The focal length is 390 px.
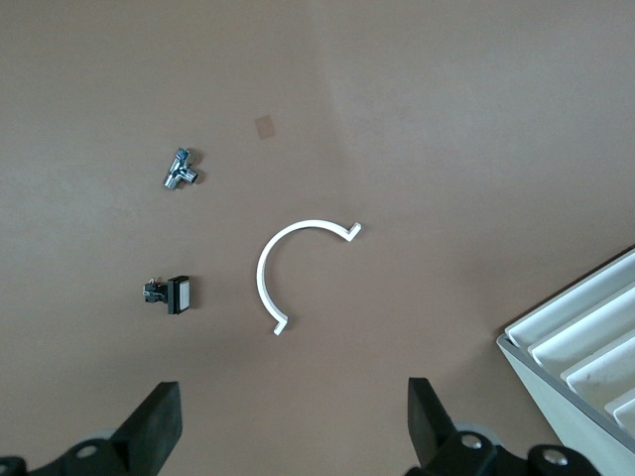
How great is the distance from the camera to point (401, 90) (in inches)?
20.99

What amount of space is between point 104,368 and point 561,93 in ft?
2.55

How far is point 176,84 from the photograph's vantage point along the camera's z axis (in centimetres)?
52.9

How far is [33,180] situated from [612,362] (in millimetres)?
778

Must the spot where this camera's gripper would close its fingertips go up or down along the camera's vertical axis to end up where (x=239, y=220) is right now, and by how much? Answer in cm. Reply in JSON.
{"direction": "up", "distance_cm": 9.3}

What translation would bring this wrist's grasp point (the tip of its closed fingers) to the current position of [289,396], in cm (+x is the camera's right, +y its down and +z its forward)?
(-3.7, 17.2, 42.0)

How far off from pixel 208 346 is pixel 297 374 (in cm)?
13.9

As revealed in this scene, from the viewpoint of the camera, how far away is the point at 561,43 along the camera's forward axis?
528 mm

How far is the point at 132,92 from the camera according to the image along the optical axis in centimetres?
52.9

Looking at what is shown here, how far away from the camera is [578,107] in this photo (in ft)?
1.77

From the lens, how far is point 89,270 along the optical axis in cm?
55.8

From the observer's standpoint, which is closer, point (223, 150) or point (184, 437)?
point (223, 150)

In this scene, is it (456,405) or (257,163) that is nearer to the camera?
(257,163)

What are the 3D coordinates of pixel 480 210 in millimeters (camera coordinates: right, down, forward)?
(232, -46, 554)

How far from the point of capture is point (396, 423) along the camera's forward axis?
59.2 cm

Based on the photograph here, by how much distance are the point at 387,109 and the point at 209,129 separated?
0.25 meters

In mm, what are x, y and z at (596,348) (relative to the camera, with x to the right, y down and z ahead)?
(352, 136, 486)

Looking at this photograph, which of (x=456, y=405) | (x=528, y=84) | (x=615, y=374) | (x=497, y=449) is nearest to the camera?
(x=497, y=449)

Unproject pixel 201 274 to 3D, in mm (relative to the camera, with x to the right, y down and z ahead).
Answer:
(-173, 47, 561)

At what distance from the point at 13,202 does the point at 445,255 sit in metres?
0.63

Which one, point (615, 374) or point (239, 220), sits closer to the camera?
point (615, 374)

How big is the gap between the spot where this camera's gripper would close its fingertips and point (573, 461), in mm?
102

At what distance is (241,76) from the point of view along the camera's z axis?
52.8 cm

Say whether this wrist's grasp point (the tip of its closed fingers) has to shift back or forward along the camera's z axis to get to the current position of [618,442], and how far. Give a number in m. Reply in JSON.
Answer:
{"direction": "forward", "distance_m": 0.178}

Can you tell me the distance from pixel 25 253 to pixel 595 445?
0.77 m

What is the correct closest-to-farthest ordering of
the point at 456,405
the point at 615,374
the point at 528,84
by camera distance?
the point at 615,374 → the point at 528,84 → the point at 456,405

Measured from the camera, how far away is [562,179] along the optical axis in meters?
0.55
